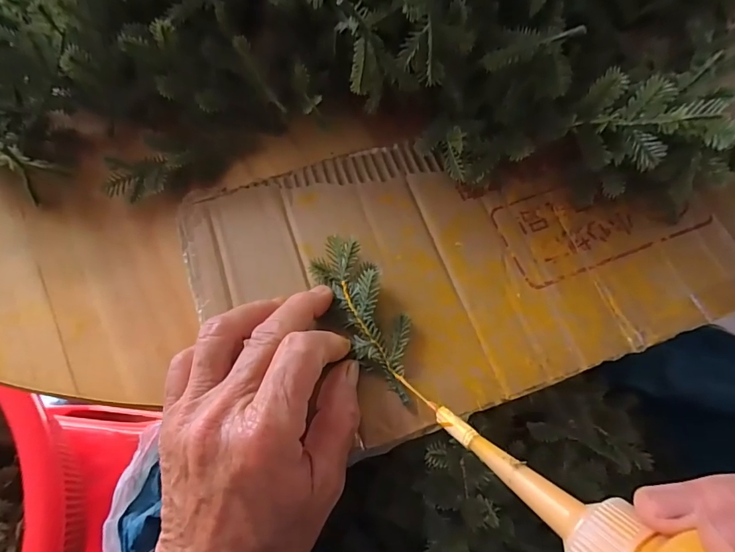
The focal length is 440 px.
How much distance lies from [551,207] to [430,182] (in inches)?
2.91

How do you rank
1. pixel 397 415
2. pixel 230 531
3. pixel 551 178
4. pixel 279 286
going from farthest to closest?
1. pixel 551 178
2. pixel 279 286
3. pixel 397 415
4. pixel 230 531

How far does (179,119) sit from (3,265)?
135 millimetres

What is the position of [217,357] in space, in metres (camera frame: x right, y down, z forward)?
(-0.066, 0.036, 0.194)

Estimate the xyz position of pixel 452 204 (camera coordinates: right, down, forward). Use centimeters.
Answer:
(5.2, -4.3, 26.7)

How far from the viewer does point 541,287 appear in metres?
0.25

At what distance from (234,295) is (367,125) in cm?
14.1

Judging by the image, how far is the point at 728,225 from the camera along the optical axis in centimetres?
26.0

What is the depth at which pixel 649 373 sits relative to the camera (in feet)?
1.15

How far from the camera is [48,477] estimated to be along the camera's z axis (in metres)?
0.34

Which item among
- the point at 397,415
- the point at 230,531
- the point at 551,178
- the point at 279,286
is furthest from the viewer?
the point at 551,178

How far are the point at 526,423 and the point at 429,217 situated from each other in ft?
0.51

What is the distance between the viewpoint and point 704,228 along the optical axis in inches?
10.14

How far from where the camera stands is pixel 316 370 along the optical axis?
7.36 inches

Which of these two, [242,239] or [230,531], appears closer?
[230,531]

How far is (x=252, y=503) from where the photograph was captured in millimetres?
166

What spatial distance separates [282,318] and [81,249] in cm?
15.0

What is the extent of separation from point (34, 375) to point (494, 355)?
248 mm

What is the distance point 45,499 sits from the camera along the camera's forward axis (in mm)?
335

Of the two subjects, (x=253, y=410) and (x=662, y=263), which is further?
(x=662, y=263)

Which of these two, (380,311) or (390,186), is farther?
(390,186)

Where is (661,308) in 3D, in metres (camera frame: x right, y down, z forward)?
(0.159, 0.017, 0.240)

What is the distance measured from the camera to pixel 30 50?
24.8 cm
